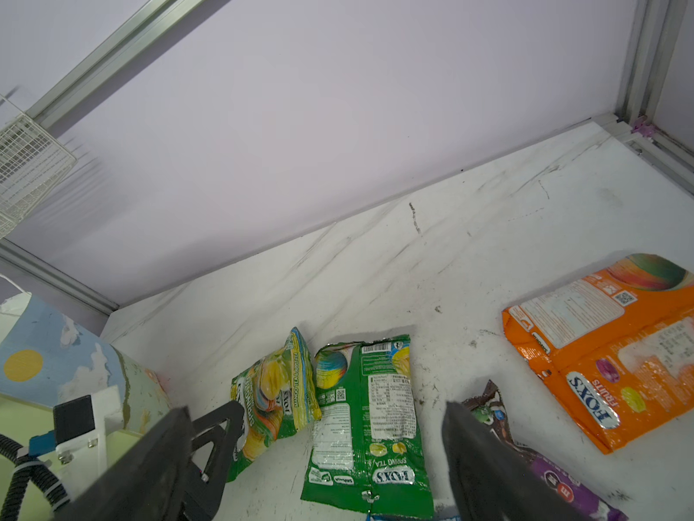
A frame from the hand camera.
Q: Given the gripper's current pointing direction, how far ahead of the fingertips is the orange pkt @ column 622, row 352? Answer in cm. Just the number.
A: 12.0
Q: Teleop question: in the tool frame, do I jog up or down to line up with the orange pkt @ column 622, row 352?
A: down
